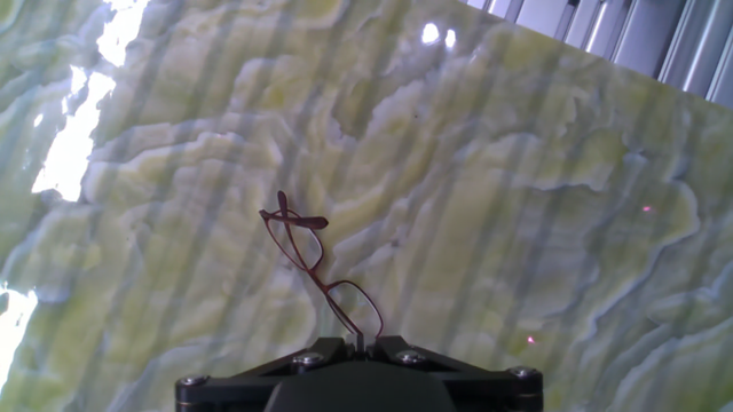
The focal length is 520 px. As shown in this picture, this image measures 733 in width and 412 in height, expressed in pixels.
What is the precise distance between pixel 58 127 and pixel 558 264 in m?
0.39

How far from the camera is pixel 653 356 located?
388mm

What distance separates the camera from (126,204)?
38.6 cm

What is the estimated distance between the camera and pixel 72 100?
1.265ft

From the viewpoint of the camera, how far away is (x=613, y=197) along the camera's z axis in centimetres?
38.8

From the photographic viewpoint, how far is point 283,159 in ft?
1.27

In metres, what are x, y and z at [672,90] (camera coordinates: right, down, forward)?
(0.227, -0.083, 0.390)

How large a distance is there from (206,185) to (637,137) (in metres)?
0.32

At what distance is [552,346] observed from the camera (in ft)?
1.27

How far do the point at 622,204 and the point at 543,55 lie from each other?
12.6cm

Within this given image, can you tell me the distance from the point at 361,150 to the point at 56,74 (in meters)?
0.23

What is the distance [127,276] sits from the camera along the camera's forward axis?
1.264 ft

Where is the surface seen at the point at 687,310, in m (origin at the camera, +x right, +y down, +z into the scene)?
(0.237, 0.082, 0.388)

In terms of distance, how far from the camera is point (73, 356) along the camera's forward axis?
0.38 m

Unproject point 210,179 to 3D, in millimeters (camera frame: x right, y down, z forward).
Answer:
(-119, -17, 386)

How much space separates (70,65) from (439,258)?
12.18 inches

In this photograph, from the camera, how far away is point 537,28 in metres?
0.39

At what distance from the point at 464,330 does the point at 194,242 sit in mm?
212
